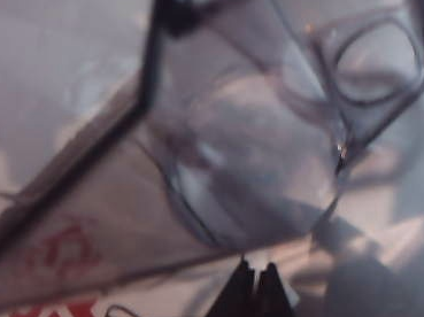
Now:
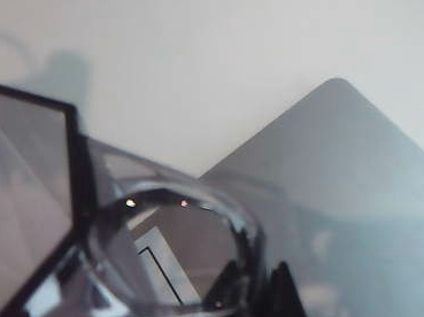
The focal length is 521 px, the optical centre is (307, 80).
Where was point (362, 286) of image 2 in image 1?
out of view
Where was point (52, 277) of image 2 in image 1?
moved
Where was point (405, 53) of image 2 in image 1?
out of view
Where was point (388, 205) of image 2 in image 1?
out of view
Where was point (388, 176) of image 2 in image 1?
out of view
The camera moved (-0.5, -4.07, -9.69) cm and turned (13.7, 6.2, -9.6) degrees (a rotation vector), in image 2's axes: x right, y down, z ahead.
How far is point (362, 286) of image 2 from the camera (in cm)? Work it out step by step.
Match in image 1: out of view, so can't triangulate
Estimated depth ≈ 23.9 cm
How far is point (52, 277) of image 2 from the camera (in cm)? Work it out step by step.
Match in image 1: it moved, so can't triangulate
Estimated depth ≈ 8.2 cm
